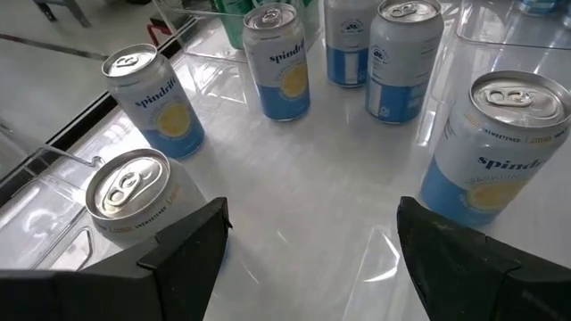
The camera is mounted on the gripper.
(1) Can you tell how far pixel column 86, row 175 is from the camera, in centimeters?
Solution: 37.3 cm
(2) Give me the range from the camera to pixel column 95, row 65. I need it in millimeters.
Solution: 2450 mm
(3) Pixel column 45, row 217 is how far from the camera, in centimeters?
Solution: 34.0 cm
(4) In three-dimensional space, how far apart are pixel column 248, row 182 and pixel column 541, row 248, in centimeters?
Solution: 27.7 cm
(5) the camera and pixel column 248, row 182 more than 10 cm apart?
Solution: yes
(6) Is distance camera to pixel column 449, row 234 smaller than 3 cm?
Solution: no
